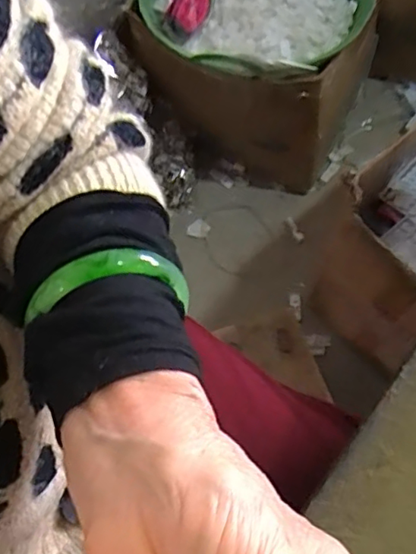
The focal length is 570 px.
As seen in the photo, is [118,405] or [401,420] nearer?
[118,405]

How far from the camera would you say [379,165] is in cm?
83.9

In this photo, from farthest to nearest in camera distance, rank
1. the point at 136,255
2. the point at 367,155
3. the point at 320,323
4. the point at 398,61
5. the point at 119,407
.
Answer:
1. the point at 398,61
2. the point at 367,155
3. the point at 320,323
4. the point at 136,255
5. the point at 119,407

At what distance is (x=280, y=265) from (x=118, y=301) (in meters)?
0.910

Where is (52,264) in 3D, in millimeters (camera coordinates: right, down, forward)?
(-69, -5, 254)

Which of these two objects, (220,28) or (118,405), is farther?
(220,28)

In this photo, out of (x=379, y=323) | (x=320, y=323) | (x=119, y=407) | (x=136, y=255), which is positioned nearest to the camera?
(x=119, y=407)

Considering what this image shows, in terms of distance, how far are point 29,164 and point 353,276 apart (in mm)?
679

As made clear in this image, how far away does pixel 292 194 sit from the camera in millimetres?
1159

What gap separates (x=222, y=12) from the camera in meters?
1.009

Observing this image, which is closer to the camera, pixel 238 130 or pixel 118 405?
pixel 118 405

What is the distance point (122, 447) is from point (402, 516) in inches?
5.65

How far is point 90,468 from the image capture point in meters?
0.191

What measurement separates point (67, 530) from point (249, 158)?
905 millimetres

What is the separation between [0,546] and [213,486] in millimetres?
155

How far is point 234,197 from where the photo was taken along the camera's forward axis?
118.3 centimetres

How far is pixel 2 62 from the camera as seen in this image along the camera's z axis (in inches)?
9.17

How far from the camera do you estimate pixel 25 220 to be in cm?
28.0

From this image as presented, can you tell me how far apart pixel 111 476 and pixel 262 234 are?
0.988 metres

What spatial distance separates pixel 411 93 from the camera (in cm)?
124.8

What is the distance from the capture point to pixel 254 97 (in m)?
0.922

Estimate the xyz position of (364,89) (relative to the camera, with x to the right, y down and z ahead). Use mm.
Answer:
(354, -422, 1287)

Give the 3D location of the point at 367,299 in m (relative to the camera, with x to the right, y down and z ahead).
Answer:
(0.247, 0.035, 0.872)
